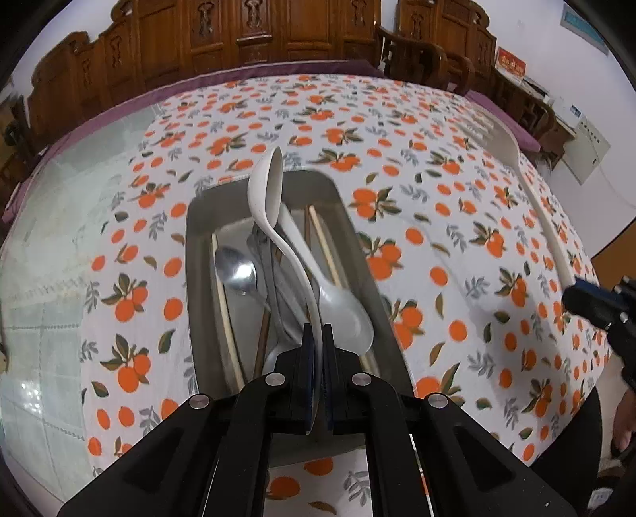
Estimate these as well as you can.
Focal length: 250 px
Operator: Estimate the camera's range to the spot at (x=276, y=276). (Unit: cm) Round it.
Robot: 20 centimeters
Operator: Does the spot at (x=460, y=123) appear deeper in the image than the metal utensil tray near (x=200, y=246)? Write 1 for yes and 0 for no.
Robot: 1
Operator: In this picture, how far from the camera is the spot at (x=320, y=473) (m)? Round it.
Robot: 0.14 meters
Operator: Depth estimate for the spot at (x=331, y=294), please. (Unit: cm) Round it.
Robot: 19 centimeters
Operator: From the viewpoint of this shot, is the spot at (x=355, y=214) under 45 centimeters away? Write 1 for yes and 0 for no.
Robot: 1
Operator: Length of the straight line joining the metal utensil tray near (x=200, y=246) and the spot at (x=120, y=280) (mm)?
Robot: 109 millimeters
